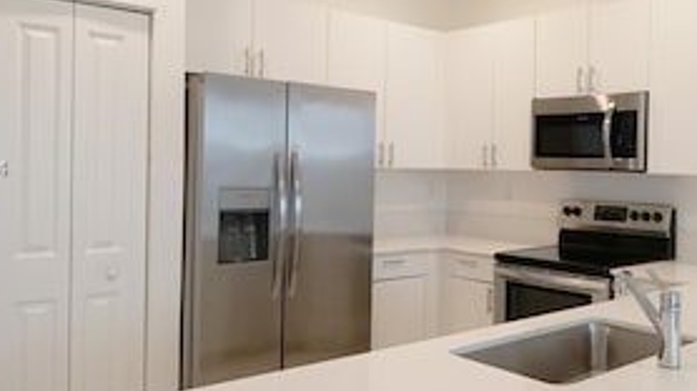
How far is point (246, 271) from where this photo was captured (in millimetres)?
3317

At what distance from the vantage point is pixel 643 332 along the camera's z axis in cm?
202

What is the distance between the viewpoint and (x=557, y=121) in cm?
360

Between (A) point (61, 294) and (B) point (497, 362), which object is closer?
(B) point (497, 362)

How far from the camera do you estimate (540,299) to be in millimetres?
3362

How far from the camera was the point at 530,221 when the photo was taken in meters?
4.27

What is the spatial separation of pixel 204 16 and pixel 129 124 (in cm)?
78

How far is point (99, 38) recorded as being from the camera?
9.89ft

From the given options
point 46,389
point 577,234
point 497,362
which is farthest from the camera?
point 577,234

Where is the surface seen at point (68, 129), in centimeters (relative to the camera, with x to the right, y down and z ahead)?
(-104, -26, 298)

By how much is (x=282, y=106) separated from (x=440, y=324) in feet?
5.46

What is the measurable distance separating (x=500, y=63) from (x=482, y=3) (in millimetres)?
927

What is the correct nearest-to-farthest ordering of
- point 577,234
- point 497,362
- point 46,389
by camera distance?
point 497,362 → point 46,389 → point 577,234

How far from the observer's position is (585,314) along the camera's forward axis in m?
2.20

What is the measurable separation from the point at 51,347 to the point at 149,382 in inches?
16.5

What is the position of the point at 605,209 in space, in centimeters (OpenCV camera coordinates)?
(144, 8, 370)

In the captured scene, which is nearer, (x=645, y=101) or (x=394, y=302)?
(x=645, y=101)

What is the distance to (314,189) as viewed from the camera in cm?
350

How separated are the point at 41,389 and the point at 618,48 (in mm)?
2895

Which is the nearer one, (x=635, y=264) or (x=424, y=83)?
(x=635, y=264)

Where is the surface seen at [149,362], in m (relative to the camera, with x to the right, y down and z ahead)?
(-0.80, 0.70, 3.20)

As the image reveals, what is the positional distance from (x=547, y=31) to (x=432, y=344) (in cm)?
233

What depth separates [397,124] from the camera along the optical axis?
4.25 metres
